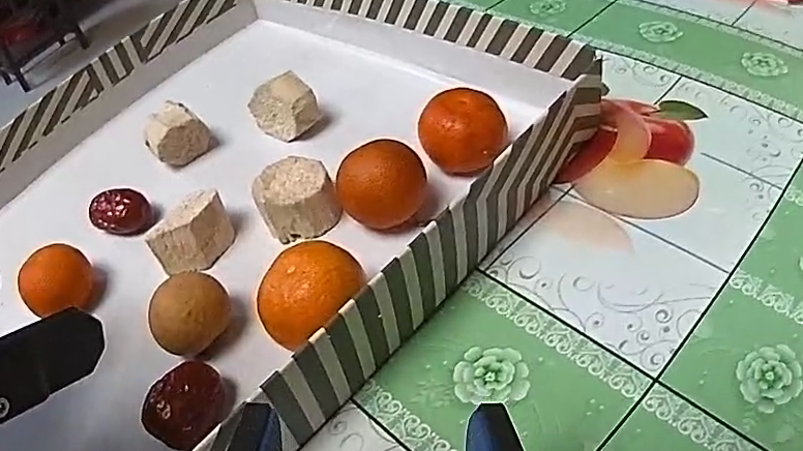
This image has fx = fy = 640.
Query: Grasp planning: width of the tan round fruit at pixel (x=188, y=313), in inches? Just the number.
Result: 1.1
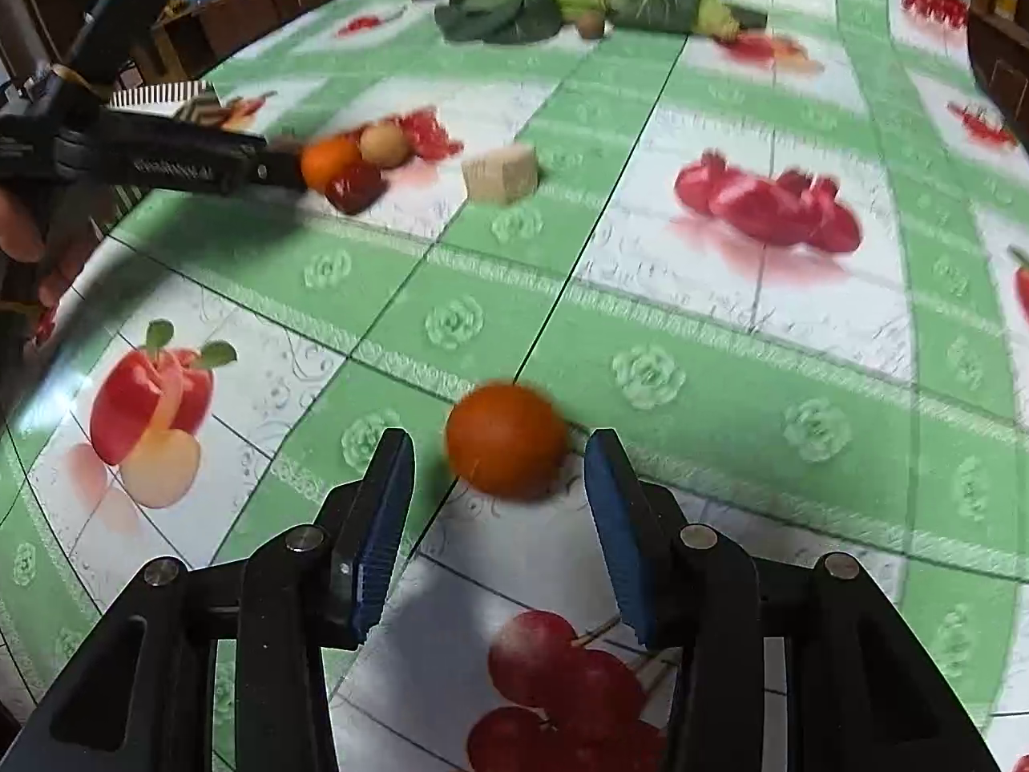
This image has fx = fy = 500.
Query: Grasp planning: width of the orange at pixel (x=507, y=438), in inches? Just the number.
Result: 1.2
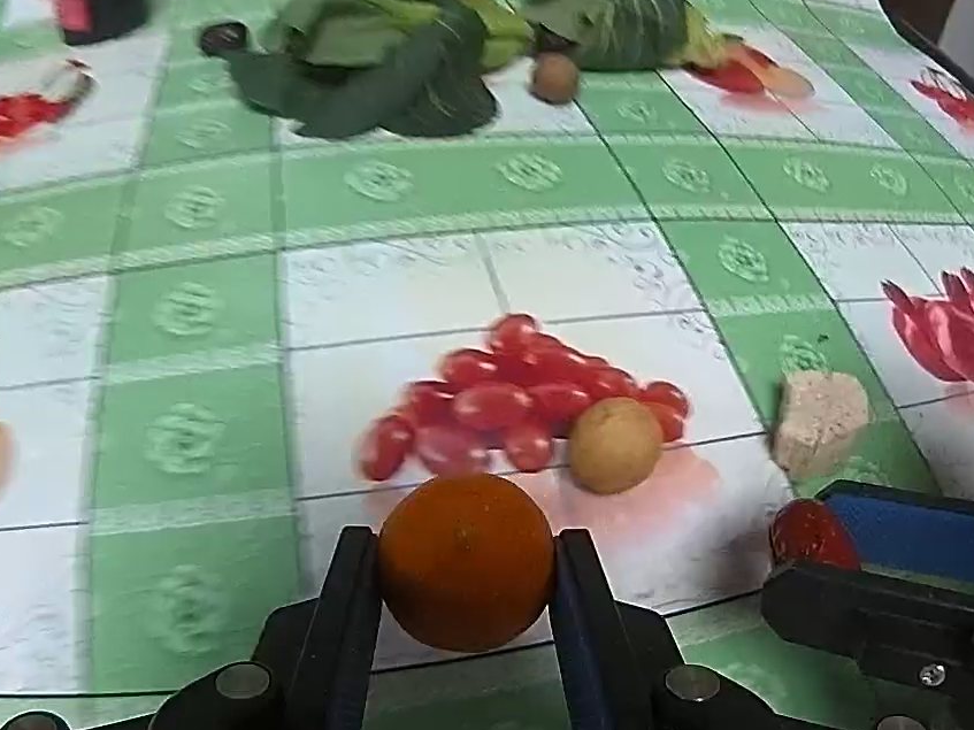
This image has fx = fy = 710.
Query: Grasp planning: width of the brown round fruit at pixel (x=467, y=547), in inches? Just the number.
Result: 1.1
